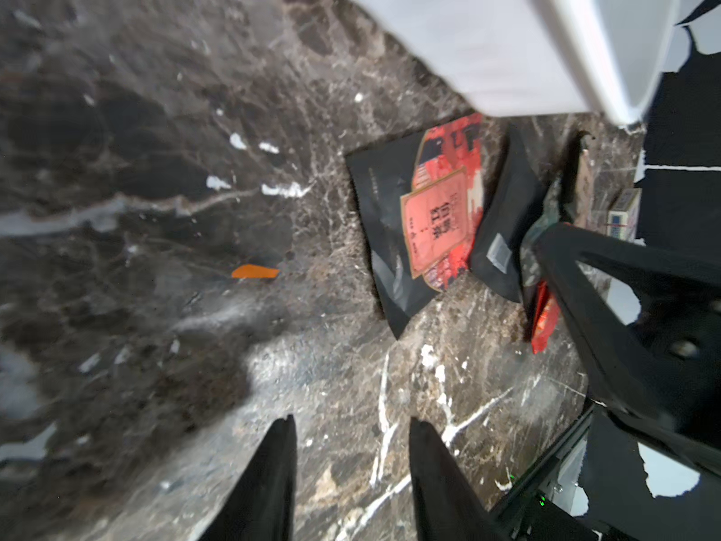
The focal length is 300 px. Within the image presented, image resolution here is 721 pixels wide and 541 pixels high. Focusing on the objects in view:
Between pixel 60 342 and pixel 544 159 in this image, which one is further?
pixel 544 159

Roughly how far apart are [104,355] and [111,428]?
20 millimetres

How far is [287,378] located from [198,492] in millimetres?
42

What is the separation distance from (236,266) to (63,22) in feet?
0.20

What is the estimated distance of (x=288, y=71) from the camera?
0.302 ft

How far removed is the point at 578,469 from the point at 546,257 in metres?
0.62

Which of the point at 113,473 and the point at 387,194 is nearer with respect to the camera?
the point at 113,473

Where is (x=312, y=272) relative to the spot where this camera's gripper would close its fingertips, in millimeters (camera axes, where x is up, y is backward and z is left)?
(47, -16, 18)

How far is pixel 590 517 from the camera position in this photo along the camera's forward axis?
57.1cm

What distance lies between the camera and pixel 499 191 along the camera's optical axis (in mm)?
181

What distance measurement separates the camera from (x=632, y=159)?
0.41m

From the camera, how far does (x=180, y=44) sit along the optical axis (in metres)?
0.07

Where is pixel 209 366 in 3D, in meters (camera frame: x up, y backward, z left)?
(-0.028, -0.095, 0.047)

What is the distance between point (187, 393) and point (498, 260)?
0.603 feet

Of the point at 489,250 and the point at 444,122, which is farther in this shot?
the point at 489,250

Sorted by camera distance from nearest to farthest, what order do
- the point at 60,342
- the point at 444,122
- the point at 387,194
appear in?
1. the point at 60,342
2. the point at 387,194
3. the point at 444,122

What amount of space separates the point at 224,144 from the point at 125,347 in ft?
0.19

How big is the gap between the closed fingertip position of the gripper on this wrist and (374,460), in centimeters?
7.7

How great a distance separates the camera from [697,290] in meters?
0.11

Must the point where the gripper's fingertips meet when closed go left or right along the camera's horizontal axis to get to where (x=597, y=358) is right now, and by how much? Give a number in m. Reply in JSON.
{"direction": "right", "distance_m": 0.095}

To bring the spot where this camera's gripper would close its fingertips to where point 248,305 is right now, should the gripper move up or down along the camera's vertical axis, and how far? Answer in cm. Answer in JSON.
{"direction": "up", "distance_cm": 3.7}

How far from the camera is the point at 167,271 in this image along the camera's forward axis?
0.08 meters

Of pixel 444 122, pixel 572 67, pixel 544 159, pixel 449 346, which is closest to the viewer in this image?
pixel 572 67

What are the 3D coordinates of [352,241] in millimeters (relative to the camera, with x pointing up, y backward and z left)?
(11, -122, 3)

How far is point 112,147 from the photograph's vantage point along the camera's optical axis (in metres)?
0.07

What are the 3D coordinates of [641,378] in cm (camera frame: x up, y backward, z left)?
(-3.5, -10.6, -9.7)

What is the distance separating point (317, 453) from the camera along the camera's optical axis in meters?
0.13
